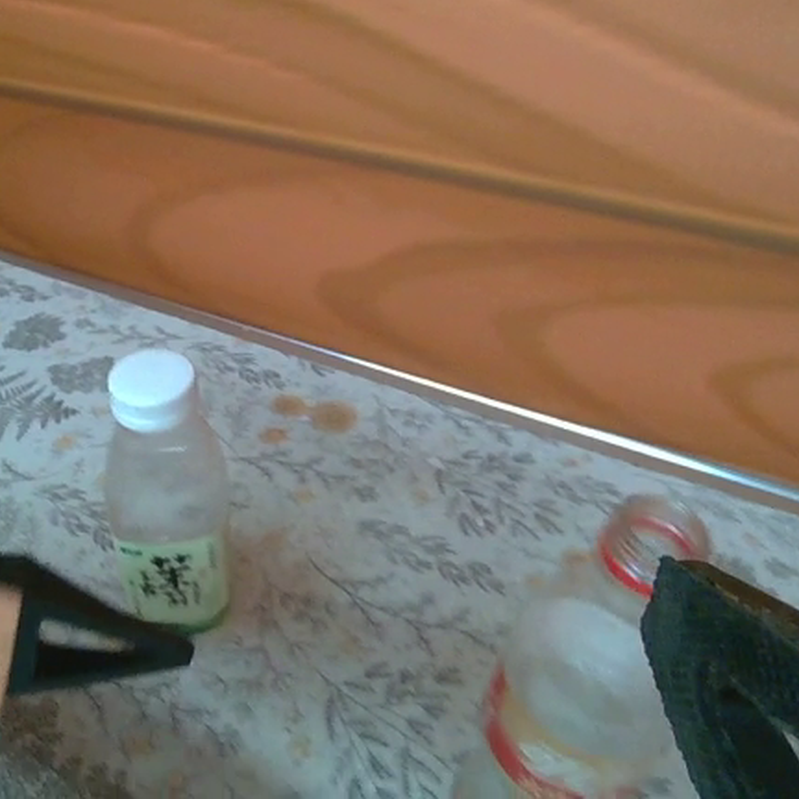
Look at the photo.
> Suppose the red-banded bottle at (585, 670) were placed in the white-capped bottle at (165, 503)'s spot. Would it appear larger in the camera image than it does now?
no
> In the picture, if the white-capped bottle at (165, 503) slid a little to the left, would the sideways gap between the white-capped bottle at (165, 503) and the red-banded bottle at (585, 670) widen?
yes
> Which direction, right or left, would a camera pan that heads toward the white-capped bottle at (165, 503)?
left
